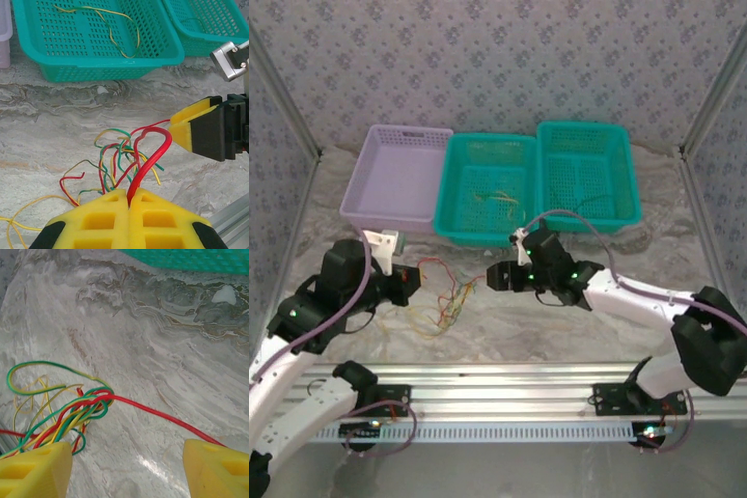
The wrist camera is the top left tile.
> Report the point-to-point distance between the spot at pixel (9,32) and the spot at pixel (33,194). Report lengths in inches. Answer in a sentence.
The actual distance between the spot at pixel (9,32) and the spot at pixel (33,194) is close to 8.7 in.
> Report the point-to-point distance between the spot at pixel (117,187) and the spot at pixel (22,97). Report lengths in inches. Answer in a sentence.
The actual distance between the spot at pixel (117,187) and the spot at pixel (22,97) is close to 8.3 in.
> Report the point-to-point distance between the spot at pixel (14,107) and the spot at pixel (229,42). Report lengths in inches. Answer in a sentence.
The actual distance between the spot at pixel (14,107) and the spot at pixel (229,42) is close to 12.1 in.
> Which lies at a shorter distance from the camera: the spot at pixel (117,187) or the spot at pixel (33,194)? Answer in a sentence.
When the spot at pixel (117,187) and the spot at pixel (33,194) are compared by distance to the camera, the closer is the spot at pixel (33,194).
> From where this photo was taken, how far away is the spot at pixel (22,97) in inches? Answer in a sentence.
The spot at pixel (22,97) has a depth from the camera of 12.9 in.
